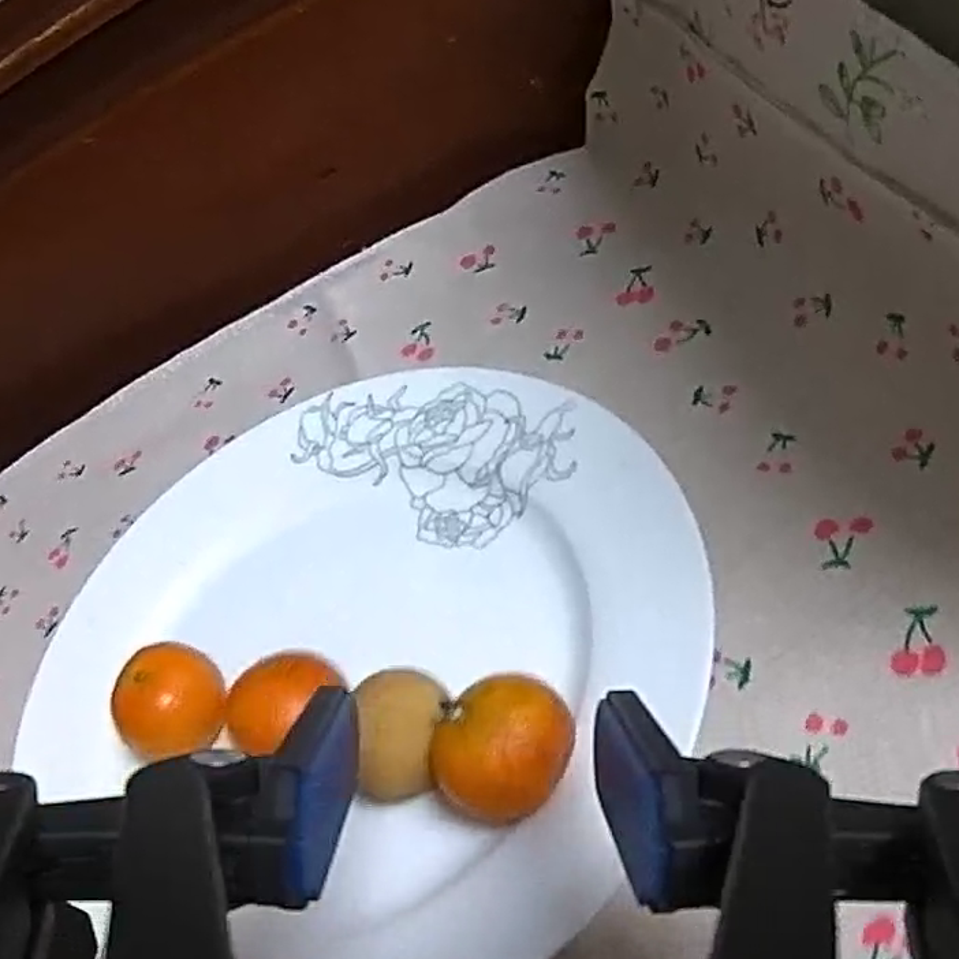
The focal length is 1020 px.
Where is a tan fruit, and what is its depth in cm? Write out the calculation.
Pixel: (398, 732)
Opposite edges: (399, 668), (406, 799)
Span in the image = sqrt((406 - 399)^2 + (799 - 668)^2) = 131 px
Actual span: about 3.0 cm
Distance from the camera = focal length * actual span / span in the image = 1020 * 3.0 / 131 = 23.4 cm
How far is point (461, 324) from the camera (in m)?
0.344
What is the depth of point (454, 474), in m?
0.290
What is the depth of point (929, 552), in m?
0.215
